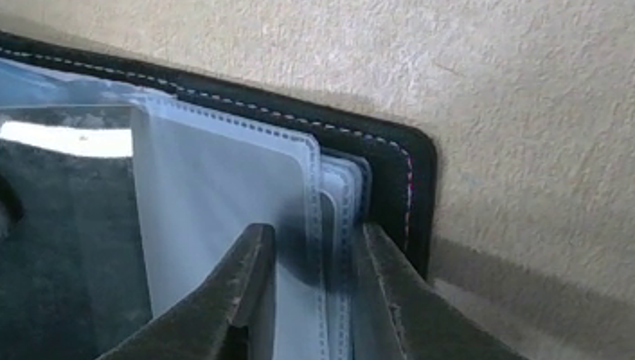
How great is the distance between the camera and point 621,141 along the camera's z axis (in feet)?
0.398

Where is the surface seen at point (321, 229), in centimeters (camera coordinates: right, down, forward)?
(0.1, 0.9, 15.1)

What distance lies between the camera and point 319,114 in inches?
5.83

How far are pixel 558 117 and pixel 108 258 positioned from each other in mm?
110

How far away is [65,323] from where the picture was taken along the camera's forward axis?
196 mm

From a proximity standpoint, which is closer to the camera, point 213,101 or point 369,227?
point 369,227

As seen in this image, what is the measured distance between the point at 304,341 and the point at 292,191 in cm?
3.4

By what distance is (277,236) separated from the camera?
0.159 m

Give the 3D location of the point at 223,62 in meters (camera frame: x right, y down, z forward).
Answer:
(-0.019, -0.024, 0.158)

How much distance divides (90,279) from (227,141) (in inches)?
2.26

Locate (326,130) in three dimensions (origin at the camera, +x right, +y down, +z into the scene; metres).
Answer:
(0.002, -0.009, 0.146)

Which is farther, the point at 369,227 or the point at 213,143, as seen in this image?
the point at 213,143

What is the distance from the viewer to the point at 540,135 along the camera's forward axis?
0.420 feet

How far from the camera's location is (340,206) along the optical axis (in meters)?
0.147

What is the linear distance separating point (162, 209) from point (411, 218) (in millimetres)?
61

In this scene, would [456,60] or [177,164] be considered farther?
[177,164]

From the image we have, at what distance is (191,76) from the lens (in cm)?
16.3

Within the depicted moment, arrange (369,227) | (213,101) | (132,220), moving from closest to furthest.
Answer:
(369,227) → (213,101) → (132,220)

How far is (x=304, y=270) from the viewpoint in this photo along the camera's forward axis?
0.517 ft

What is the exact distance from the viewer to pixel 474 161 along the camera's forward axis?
0.136 m

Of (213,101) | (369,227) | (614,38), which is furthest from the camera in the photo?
(213,101)

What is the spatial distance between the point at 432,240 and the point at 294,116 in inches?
1.39
